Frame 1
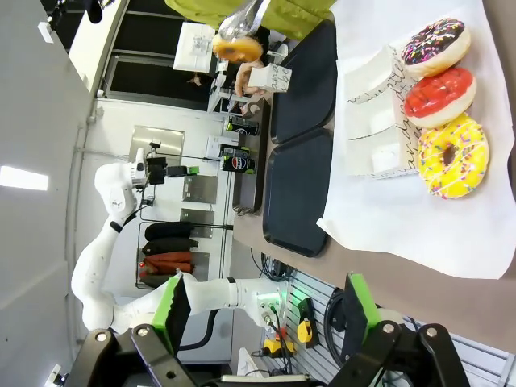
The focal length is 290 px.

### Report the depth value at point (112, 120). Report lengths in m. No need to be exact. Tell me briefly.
Around 3.1 meters.

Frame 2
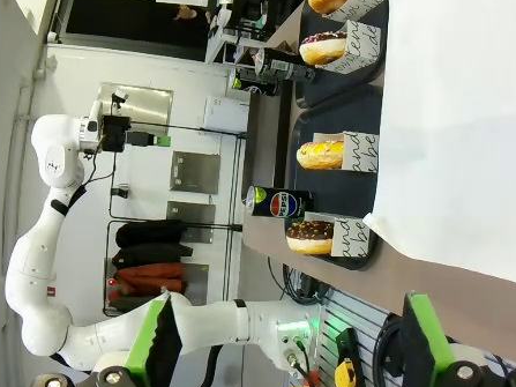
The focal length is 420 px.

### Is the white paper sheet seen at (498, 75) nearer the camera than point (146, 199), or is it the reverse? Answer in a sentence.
That's the white paper sheet seen at (498, 75).

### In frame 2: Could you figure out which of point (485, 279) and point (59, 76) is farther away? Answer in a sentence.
The more distant is point (59, 76).

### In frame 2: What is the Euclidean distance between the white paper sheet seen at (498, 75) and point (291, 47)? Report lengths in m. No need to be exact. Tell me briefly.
roughly 0.7 meters

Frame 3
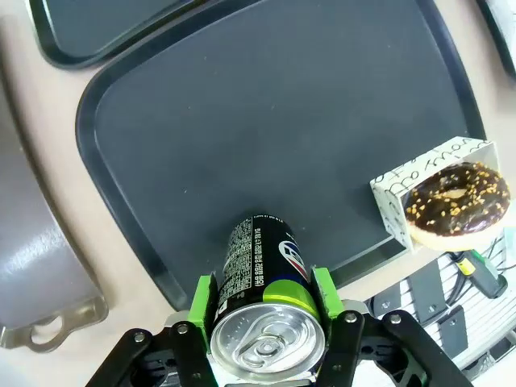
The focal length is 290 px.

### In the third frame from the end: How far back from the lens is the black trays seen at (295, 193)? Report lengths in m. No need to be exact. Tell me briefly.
0.7 meters from the camera.

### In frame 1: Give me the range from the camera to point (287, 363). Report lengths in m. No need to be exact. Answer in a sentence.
Its depth is about 0.9 meters.

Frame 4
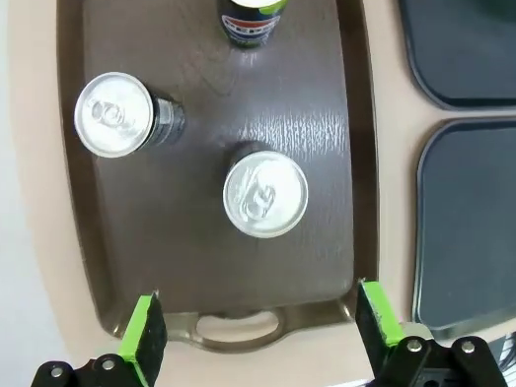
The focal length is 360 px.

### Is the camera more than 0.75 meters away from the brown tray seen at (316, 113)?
no

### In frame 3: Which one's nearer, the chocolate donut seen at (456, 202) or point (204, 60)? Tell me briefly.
the chocolate donut seen at (456, 202)

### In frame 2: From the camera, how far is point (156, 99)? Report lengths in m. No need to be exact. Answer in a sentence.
I'd say 3.2 meters.

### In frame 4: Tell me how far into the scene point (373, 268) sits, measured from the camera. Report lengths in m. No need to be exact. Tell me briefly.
Somewhere near 0.3 meters.

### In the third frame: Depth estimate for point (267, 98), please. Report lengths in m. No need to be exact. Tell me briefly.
Somewhere near 0.2 meters.

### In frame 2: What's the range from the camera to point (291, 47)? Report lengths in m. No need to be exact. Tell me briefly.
Estimated at 0.9 meters.

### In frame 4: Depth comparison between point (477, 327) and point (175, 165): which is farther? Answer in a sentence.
Point (477, 327) is the more distant one.

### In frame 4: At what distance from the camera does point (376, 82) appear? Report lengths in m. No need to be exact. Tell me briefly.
Maybe 0.3 meters.

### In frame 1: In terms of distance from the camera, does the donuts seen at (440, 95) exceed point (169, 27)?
no

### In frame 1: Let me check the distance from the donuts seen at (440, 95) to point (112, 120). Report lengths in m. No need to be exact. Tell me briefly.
approx 3.5 meters

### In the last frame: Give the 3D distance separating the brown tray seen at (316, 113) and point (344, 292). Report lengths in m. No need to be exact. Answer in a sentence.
The distance is about 0.2 meters.

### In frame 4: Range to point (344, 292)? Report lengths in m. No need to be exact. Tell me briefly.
Approximately 0.4 meters.

